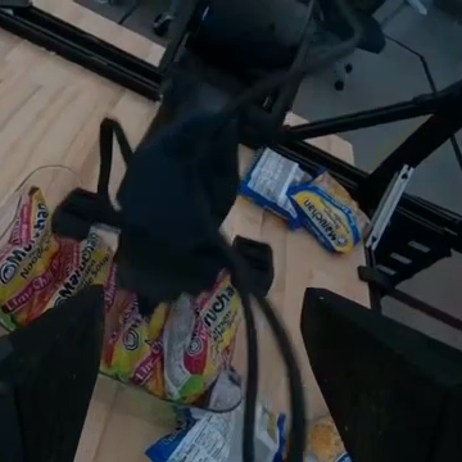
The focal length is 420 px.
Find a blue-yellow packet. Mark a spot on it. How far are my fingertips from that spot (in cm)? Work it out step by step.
Where the fingertips would meet: pixel (210, 307), depth ≈ 11.0 cm
Blue-yellow packet: pixel (330, 216), depth ≈ 66.2 cm
Forward = object depth - fingertip depth = 66.2 - 11.0 = 55.2 cm
Right of the fingertips ≈ 24.2 cm
Down from the fingertips ≈ -4.9 cm
Total distance = √(forward² + right² + down²) = √(55.2² + 24.2² + (-4.9)²) = 60.5 cm
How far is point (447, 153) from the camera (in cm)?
331.3
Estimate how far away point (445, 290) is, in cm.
229.7
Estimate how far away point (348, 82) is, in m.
3.380
